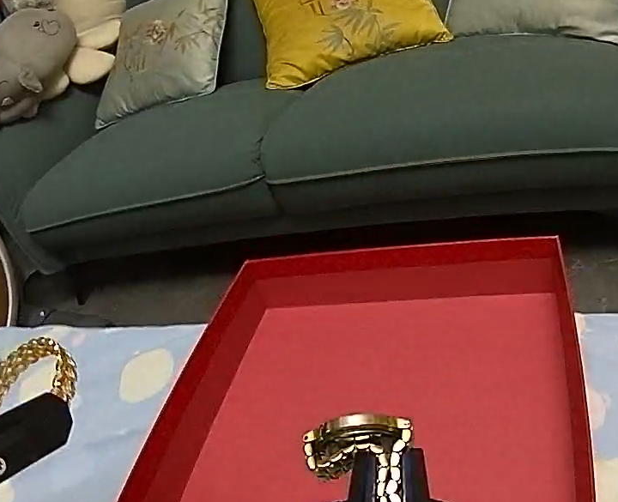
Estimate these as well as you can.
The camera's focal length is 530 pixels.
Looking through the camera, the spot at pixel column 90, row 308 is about 1.406m away.
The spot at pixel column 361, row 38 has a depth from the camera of 1.095m.
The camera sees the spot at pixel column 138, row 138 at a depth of 1.137m.
